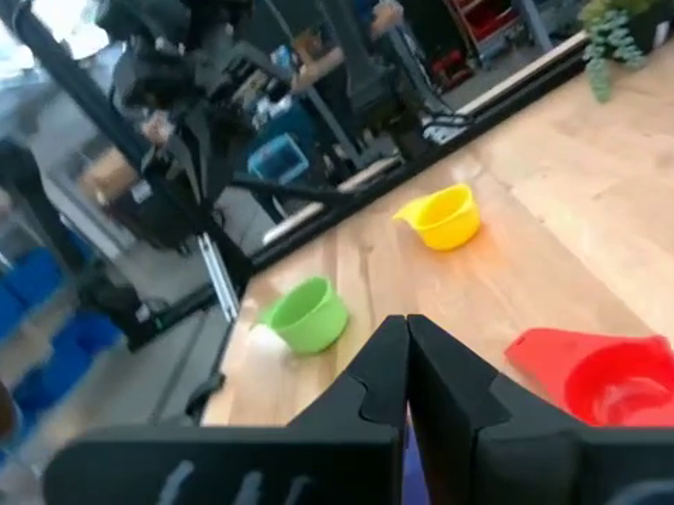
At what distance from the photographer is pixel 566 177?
424 millimetres

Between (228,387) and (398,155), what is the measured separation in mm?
417

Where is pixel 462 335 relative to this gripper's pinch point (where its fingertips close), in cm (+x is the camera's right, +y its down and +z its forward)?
(8.2, 4.6, 24.0)

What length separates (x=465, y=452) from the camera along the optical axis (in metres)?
0.062

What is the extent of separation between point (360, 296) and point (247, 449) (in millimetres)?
462

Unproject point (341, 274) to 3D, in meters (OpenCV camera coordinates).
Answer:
(0.007, 0.027, 0.567)

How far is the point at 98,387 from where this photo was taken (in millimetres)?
3007

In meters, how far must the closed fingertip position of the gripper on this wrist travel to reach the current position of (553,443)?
0.070

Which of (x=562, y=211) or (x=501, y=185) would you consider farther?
(x=501, y=185)

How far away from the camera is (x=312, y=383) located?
1.396ft

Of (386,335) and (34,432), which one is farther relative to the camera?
(34,432)

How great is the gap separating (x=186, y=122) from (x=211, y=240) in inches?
13.87

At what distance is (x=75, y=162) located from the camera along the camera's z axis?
12.217 ft

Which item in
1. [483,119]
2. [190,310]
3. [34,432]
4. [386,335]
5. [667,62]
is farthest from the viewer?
[34,432]

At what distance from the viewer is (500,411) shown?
0.060 metres

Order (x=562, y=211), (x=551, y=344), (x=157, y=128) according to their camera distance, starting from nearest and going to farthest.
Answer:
(x=551, y=344) → (x=562, y=211) → (x=157, y=128)

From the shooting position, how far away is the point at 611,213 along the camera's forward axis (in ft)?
1.140

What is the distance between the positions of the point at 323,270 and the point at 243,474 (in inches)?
22.72

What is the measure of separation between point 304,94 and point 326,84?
5.77 inches

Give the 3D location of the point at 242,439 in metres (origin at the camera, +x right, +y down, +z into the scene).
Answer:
(-0.007, 0.014, 0.035)

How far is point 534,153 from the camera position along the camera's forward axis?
1.637ft

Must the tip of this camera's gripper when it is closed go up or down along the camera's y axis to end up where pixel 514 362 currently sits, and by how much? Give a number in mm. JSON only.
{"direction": "down", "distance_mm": 54}

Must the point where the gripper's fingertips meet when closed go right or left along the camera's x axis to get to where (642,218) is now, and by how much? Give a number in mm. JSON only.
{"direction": "right", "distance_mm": 209}

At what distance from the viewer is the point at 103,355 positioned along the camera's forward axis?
9.770 ft

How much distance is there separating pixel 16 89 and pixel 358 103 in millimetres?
3872

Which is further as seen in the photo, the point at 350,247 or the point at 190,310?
the point at 190,310

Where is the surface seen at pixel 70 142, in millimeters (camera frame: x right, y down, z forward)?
(-2097, -871, 3687)
